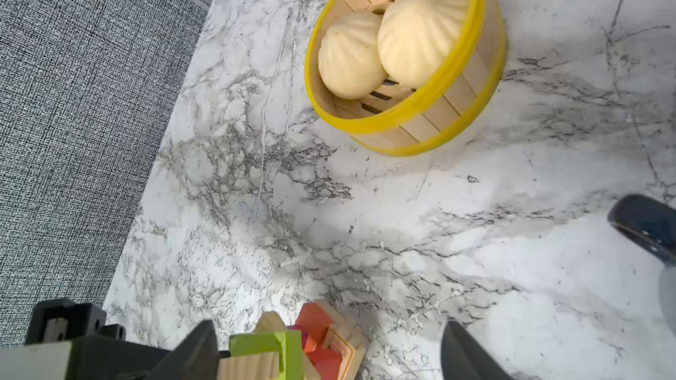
**Question:** sideways offset the round yellow steamer basket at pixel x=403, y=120 vs gripper
Give it in millimetres.
**Answer:** 55 right

**Question:** What distance separates the round yellow steamer basket from the camera? Give it in millimetres. Number only.
**Answer:** 225

**Question:** how far is the wood block at pixel x=251, y=368 in front of gripper along the direction its pointing
Give it in millimetres. Number only.
**Answer:** 54

**Question:** By how much, and which way, is the wood block at pixel x=251, y=368 off to the side of the gripper? Give it in millimetres.
**Answer:** 46 left

